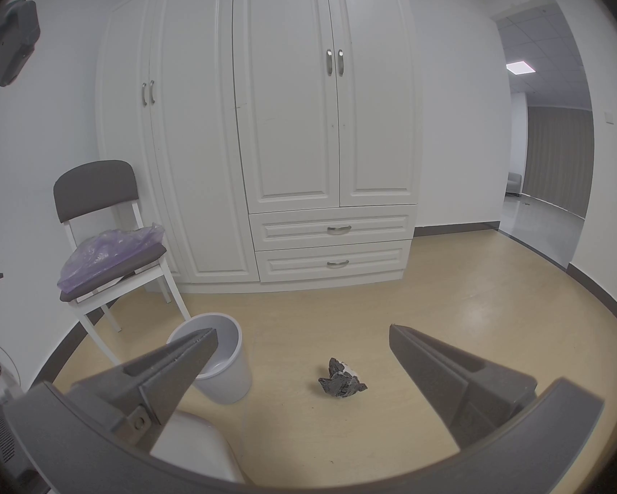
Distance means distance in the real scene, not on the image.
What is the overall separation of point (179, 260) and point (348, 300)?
2.925 feet

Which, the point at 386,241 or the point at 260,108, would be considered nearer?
the point at 260,108

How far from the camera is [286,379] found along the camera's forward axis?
0.565 m

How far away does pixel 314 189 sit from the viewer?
75.5cm

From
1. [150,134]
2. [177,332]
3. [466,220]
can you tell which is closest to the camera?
[177,332]

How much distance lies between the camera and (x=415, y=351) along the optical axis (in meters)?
0.071

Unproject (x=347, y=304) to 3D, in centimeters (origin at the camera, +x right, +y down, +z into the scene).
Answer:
(19.0, 27.9, 88.6)

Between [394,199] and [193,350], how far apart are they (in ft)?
2.944

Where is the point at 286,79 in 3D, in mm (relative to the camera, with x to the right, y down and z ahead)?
(-75, -626, 547)

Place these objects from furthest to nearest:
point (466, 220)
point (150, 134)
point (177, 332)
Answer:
point (466, 220)
point (150, 134)
point (177, 332)

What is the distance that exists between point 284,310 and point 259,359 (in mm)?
272

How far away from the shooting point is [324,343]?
69.6 centimetres

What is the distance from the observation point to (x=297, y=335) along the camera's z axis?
740 mm

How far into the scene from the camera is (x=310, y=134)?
654mm

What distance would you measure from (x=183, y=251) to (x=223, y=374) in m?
0.679

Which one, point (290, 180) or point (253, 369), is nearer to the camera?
point (253, 369)

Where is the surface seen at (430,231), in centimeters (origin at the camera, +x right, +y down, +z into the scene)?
(109.7, -12.7, 151.6)

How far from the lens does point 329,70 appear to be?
540mm

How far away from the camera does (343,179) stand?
2.443 ft

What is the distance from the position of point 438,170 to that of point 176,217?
5.963ft

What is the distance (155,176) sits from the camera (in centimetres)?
64.9

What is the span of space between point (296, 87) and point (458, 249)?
5.183 ft

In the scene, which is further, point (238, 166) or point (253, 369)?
point (238, 166)
